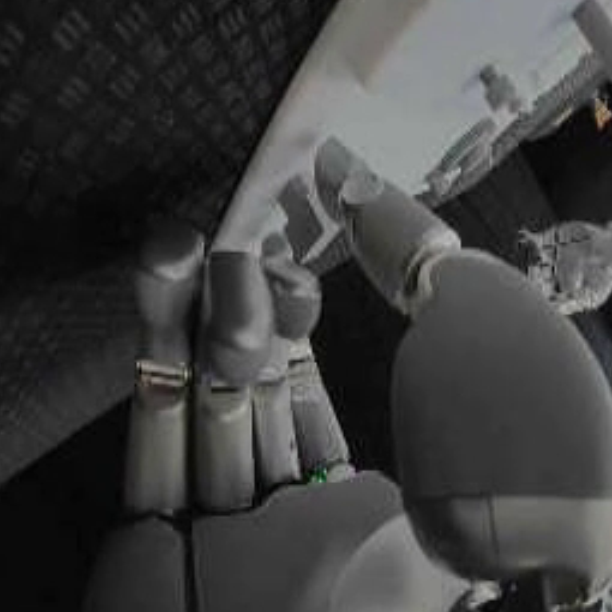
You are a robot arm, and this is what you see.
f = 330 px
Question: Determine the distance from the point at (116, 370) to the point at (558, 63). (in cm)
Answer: 37.6

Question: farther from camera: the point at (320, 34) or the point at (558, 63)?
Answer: point at (558, 63)

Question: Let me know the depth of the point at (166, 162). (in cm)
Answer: 8.2

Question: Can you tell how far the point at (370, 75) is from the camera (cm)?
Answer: 7.2

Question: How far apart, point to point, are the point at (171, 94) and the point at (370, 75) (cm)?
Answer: 4.8

